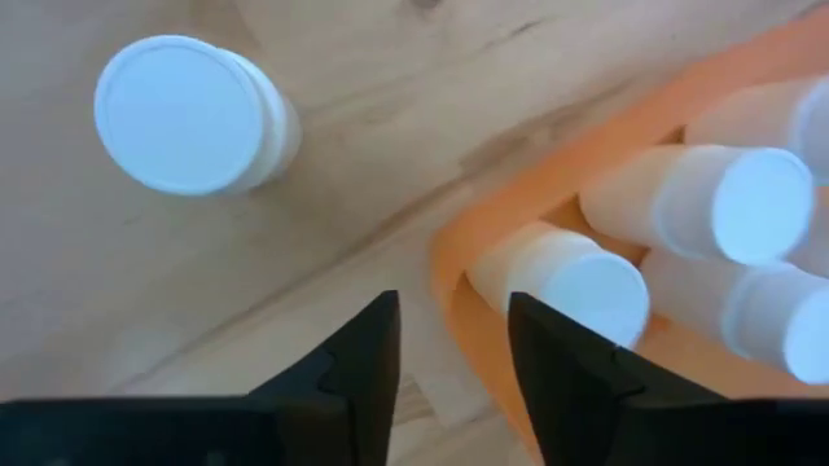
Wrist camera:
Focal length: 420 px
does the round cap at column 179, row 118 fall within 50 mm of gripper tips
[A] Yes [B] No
B
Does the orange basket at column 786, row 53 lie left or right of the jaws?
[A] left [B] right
B
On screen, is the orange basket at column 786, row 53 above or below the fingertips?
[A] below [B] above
B
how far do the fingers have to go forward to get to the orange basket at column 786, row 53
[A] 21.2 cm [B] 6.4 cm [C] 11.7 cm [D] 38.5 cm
C
